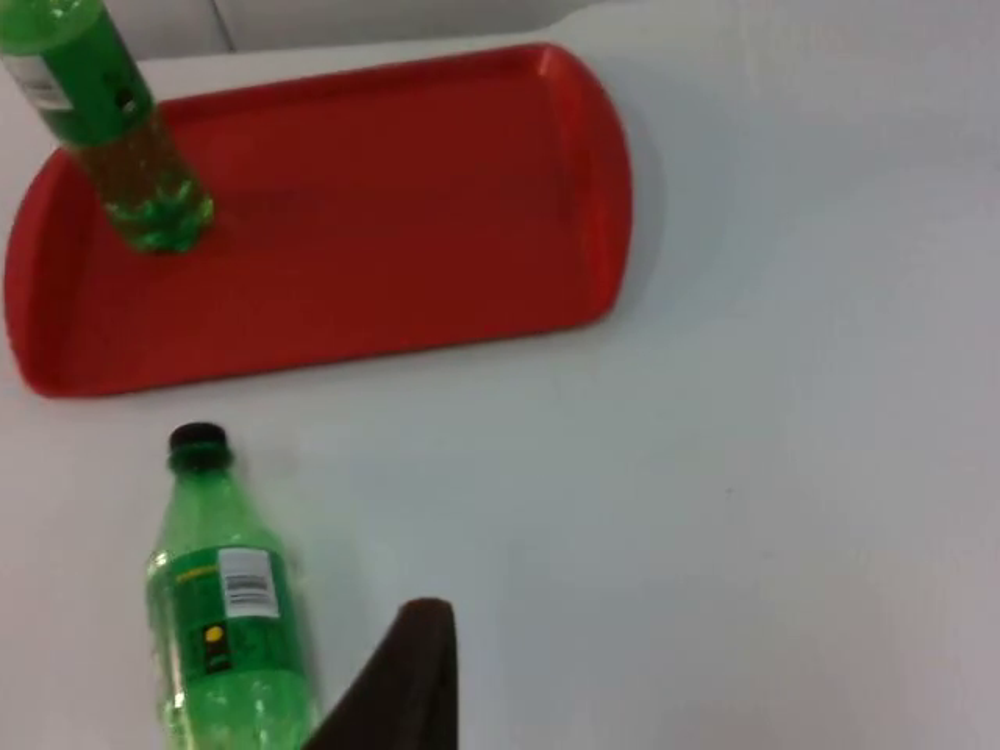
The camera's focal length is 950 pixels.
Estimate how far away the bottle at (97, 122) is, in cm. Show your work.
Real size ≈ 5.6 cm
Endpoints: (61, 143), (150, 93)
Size in pixels = √((150 - 61)² + (143 - 93)²) = 102 px
Distance = focal length × real size / size in pixels = 950 × 5.6 / 102 = 52.2 cm
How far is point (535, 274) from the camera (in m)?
0.557
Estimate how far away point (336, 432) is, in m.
0.514
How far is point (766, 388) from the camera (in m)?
0.493
